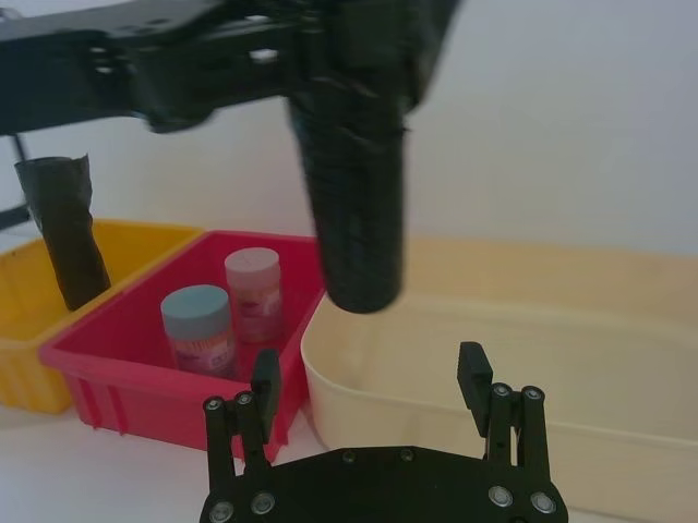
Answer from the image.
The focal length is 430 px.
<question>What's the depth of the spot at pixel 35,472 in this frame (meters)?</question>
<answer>0.29 m</answer>
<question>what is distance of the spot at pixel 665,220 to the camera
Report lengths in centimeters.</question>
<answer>45 cm</answer>
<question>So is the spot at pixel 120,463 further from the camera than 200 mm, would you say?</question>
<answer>Yes</answer>
